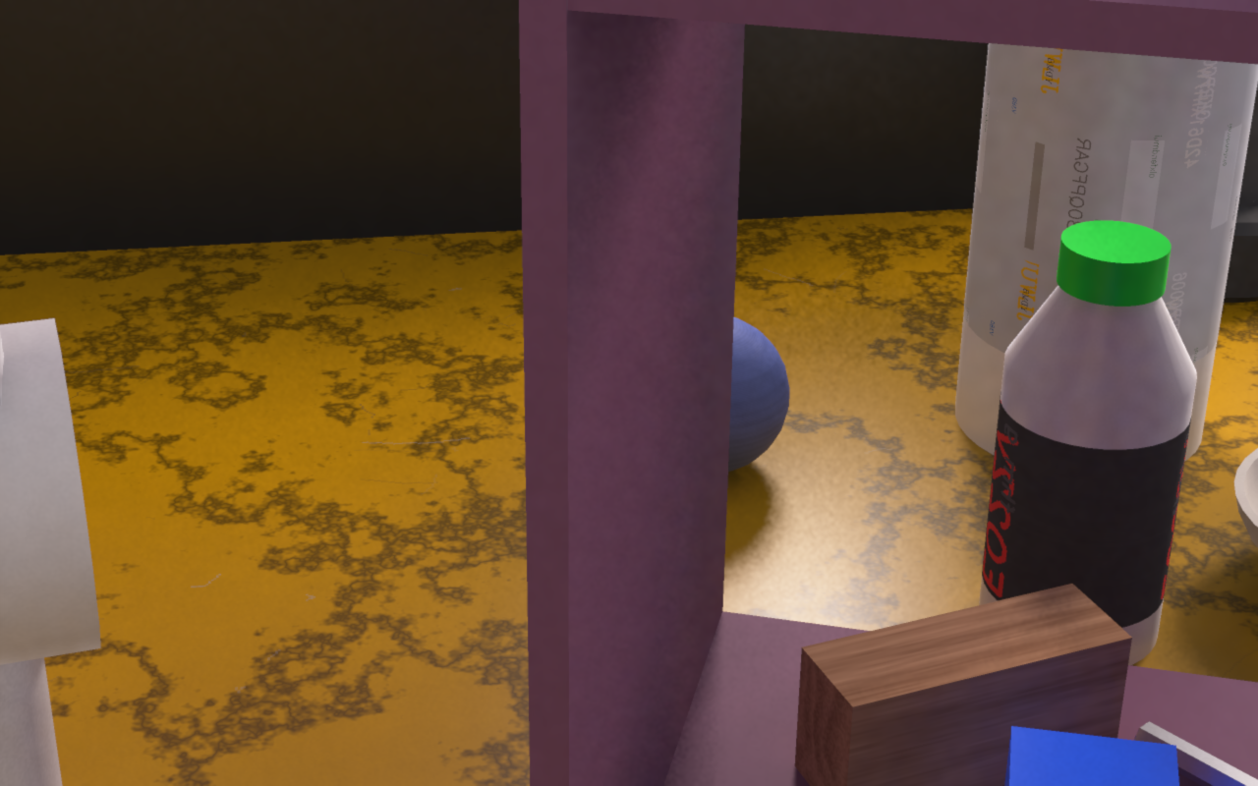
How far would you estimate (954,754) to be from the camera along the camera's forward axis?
54.4 centimetres

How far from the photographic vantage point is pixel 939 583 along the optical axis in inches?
25.98

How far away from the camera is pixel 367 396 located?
2.520 feet

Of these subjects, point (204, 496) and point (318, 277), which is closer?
point (204, 496)

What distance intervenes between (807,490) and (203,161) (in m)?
0.350

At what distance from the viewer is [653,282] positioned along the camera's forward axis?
1.511 feet

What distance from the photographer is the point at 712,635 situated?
613mm

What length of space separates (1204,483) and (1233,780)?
188 millimetres

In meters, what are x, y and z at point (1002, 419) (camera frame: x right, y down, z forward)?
(0.108, 0.008, 0.605)

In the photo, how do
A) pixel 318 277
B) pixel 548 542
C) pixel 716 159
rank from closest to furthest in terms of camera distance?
pixel 548 542
pixel 716 159
pixel 318 277

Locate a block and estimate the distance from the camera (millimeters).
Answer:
[957, 691], 534 millimeters

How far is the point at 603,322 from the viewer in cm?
41.4

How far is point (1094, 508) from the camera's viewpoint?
591 millimetres

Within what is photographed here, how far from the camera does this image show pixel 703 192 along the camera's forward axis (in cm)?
51.2

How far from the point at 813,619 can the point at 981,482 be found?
0.349 feet

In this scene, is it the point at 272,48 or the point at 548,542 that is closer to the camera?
the point at 548,542

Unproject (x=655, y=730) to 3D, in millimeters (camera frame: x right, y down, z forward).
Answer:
(7, 86, 531)

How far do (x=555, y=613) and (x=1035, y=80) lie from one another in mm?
327
